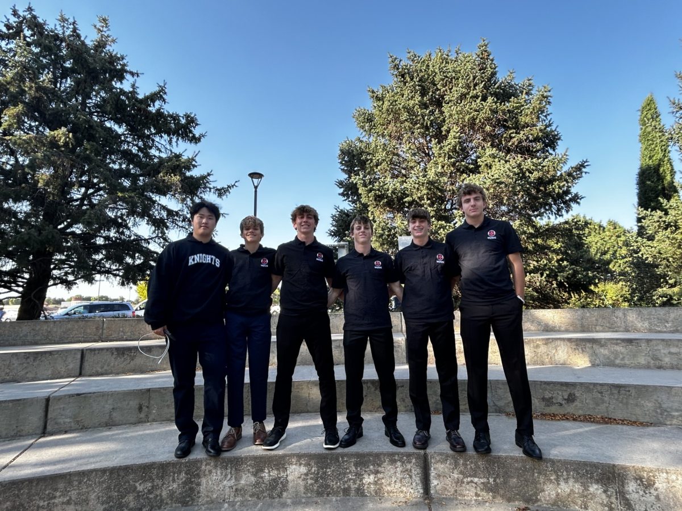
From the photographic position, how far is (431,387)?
12.4ft

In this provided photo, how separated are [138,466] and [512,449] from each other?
2.75m

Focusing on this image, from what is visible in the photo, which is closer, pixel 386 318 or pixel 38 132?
pixel 386 318

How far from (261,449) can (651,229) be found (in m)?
12.5

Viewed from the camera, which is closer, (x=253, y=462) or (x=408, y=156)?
(x=253, y=462)

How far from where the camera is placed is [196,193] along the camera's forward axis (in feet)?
45.7

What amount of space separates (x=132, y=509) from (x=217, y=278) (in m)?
1.74

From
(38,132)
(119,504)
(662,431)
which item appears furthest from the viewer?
(38,132)

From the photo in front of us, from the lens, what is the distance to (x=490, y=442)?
109 inches

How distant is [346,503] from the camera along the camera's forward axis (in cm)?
255

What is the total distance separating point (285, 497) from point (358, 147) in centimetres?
1461

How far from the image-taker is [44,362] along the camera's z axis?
15.1 ft

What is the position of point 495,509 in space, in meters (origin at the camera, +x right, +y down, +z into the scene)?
(1.07, 1.75, 2.44)

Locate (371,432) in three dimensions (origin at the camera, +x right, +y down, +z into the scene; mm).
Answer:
(267, 1558, 3104)

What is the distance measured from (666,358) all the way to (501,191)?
25.6ft

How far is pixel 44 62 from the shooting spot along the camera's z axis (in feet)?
40.9

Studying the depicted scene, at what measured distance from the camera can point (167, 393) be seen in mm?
3553

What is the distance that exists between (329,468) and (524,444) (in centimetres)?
145

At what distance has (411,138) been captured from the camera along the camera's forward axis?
49.3 feet

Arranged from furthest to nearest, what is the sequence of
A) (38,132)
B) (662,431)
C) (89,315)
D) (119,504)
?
(89,315) > (38,132) > (662,431) > (119,504)

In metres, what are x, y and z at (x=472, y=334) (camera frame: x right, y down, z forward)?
(1.04, 0.62, 2.79)

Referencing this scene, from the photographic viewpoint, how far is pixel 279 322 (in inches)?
119

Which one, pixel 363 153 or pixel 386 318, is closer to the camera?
pixel 386 318
